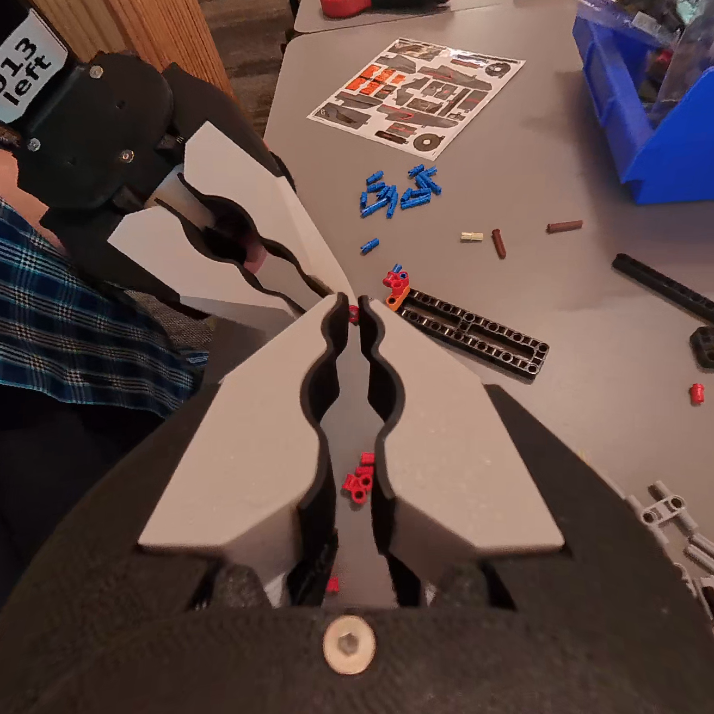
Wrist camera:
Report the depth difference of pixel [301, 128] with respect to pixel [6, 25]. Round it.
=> The additional distance from the camera to pixel [301, 128], beyond pixel [6, 25], is 28 centimeters.
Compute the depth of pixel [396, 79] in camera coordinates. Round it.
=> Looking through the camera, pixel [396, 79] is about 44 centimeters away.
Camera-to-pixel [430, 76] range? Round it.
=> The z-distance from the camera to pixel [430, 76] is 43 centimeters.
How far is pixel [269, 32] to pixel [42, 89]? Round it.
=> The segment joining pixel [269, 32] and pixel [42, 89] has a length of 254 centimeters.
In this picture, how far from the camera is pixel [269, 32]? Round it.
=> The camera depth at pixel [269, 32] is 216 centimeters.
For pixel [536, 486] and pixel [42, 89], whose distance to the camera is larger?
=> Between pixel [536, 486] and pixel [42, 89], the more distant from the lens is pixel [42, 89].
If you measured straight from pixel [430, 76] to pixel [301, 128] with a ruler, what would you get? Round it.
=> The direct distance between pixel [430, 76] and pixel [301, 128] works out to 14 centimeters.
